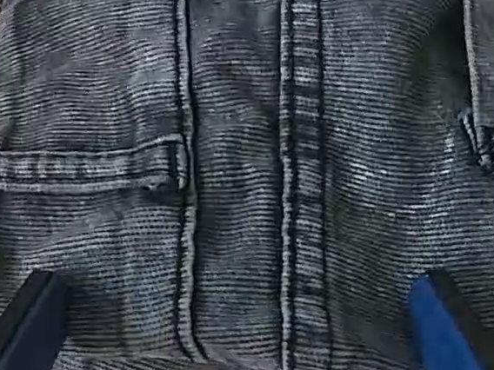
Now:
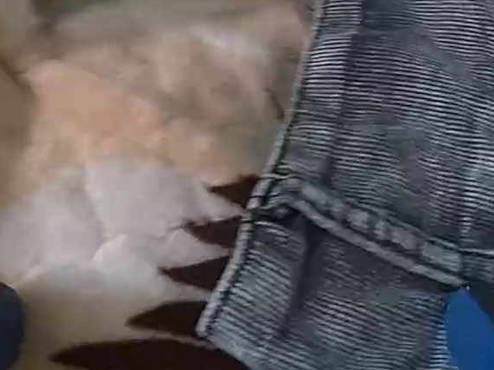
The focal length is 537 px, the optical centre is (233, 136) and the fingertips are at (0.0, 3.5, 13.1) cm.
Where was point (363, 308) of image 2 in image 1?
[51, 250]
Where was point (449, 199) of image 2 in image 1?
[121, 111]
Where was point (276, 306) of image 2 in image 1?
out of view
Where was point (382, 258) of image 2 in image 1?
[52, 193]
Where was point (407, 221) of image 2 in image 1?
[73, 149]
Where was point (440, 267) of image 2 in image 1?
[107, 177]
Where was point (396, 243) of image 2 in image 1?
[58, 174]
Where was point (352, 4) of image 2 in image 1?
out of view
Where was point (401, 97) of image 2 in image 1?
[62, 38]
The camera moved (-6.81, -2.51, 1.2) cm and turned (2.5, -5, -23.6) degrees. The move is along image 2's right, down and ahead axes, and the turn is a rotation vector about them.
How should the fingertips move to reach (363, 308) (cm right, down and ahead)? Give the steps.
In image 1: (51, 250)
Lens distortion: large, but it has little effect on this depth
Corrected for the turn = (51, 250) rotated by (-2.5, 5, 23.6) degrees = (65, 199)
Shift in x = 65 - 363 = -298 px
Pixels from centre = 65 - 233 = -168 px
Depth = (focal length * move right - pixels from centre * move ahead) / shift = (537 * (-6.81) - (-168) * 1.2) / (-298) = (-3656.97 - (-201.6)) / (-298) = -3455.37 / (-298) = 11.6 cm
Right of the camera ≈ 3.0 cm
Down from the camera ≈ 4.0 cm
From the fingertips = (right, down, depth) - fingertips = (3.0, 4.0, 11.6) - (0.0, 3.5, 13.1) = (3.0, 0.5, -1.5) cm
Between the fingers? maybe
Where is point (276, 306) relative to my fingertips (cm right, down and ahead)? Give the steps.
In image 1: out of view, so can't triangulate
Estimated depth ≈ 11.3 cm
Right of the camera = (x - centre x) * depth / focal length = (276 - 233) * 11.3 / 537 = 0.9 cm
Down from the camera = (y - centre y) * depth / focal length = (306 - 136) * 11.3 / 537 = 3.6 cm
From the fingertips = (right, down, depth) - fingertips = (0.9, 3.6, 11.3) - (0.0, 3.5, 13.1) = (0.9, 0.1, -1.8) cm
Between the fingers? yes
